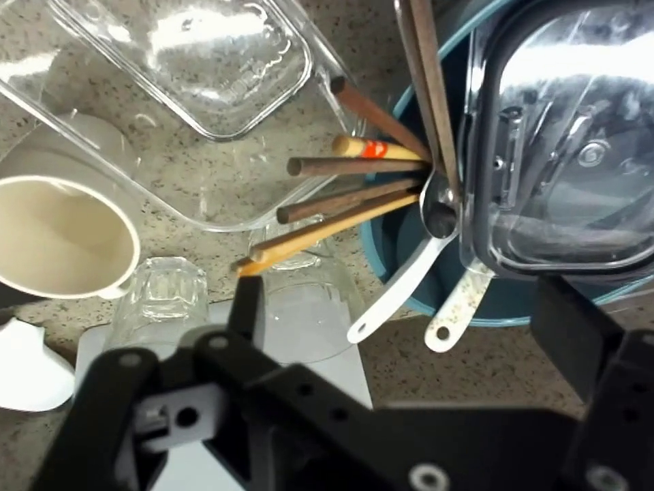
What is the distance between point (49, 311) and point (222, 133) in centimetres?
23.6

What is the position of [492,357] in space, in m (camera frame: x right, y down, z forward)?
(0.157, 0.107, 0.481)

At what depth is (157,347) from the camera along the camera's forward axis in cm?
40.4

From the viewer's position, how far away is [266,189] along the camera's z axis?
0.387 m

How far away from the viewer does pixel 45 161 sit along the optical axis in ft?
0.833

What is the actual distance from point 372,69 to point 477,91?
102mm

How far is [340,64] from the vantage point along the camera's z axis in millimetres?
330

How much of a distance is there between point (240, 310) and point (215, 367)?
0.027m

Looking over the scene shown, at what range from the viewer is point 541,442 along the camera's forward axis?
8.9 centimetres

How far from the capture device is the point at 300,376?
9.6 cm

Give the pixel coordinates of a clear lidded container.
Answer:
(591, 156)

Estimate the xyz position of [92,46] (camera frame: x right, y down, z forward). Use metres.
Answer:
(-0.140, -0.120, 0.295)

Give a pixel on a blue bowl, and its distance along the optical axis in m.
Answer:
(374, 239), 0.303 m

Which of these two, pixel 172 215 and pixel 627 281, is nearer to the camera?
pixel 627 281

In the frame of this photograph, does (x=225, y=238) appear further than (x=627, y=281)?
Yes

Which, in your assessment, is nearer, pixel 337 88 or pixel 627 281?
pixel 337 88

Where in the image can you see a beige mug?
(49, 239)

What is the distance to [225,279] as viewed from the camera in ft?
1.455

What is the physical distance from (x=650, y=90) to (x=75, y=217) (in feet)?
1.097

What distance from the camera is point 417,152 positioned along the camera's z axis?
0.264 meters
